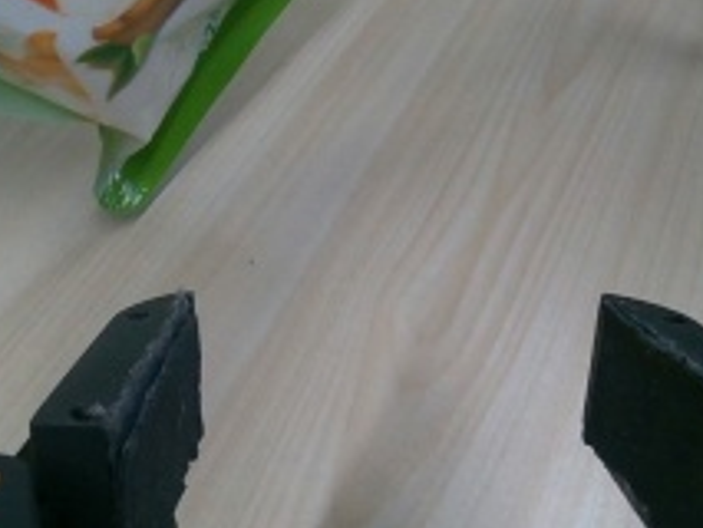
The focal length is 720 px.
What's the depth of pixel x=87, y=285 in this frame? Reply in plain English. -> 7.0 inches.
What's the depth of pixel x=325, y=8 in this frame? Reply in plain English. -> 9.9 inches.
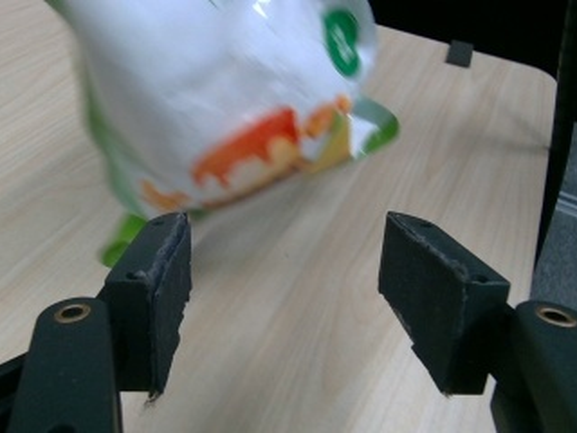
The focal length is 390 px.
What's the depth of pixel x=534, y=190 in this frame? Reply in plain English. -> 10.3 inches.
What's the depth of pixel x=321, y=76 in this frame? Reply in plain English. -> 5.8 inches.
